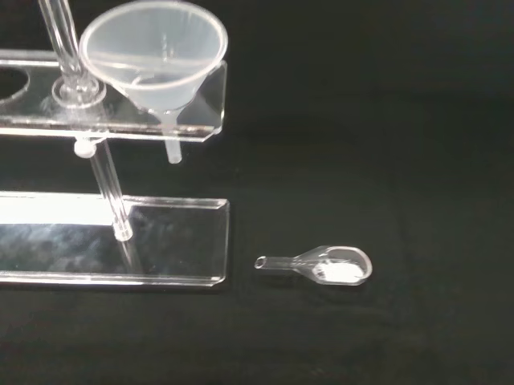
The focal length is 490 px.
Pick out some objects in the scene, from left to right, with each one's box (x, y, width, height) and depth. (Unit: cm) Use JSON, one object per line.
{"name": "clear acrylic rack", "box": [0, 0, 229, 286], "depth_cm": 47.8}
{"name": "clear glass tube", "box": [39, 0, 65, 107], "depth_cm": 33.1}
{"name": "clear plastic funnel", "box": [80, 1, 148, 113], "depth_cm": 33.1}
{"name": "clear glass tube", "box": [91, 140, 42, 101], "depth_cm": 39.8}

